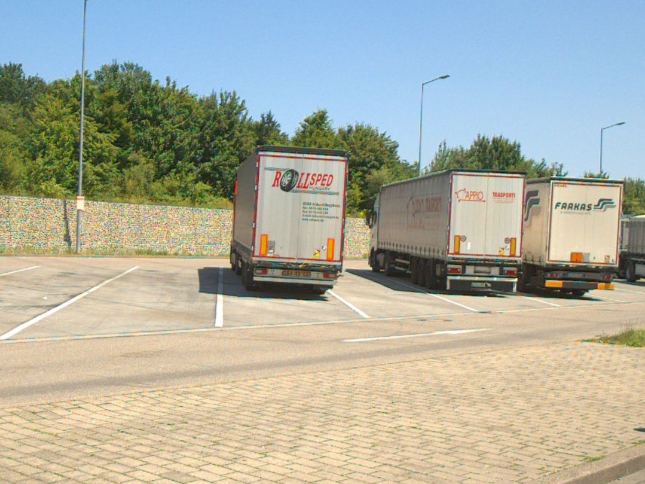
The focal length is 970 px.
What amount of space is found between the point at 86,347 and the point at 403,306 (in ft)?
43.9

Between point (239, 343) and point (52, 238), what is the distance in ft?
110

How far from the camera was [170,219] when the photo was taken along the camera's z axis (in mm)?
52841

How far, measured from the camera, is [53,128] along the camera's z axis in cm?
5029

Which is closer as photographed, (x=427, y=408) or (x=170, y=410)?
(x=170, y=410)

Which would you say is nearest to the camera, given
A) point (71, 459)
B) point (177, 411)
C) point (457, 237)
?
point (71, 459)

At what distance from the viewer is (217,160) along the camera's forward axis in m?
58.6

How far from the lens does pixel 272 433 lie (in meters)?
7.36

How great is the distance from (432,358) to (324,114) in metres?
59.0

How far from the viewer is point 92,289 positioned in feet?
84.8

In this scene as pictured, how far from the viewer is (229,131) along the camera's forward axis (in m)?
61.2

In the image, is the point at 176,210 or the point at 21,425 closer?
the point at 21,425

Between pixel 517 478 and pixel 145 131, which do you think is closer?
pixel 517 478

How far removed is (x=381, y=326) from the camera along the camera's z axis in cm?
1976

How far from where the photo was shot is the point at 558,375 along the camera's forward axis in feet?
37.6

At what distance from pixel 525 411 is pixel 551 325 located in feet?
41.0

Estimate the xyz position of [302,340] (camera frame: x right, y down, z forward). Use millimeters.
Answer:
(-331, 1565, 16143)

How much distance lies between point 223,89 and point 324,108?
34.1 feet

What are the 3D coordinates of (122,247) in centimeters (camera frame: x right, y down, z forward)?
(-1046, 30, 4982)

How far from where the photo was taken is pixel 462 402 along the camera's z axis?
9290 millimetres

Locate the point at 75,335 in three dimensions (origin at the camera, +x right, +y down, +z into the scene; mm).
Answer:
(-4226, 1525, 16245)

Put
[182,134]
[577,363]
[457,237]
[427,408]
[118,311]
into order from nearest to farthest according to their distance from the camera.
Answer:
[427,408] → [577,363] → [118,311] → [457,237] → [182,134]

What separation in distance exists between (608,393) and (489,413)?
6.29ft
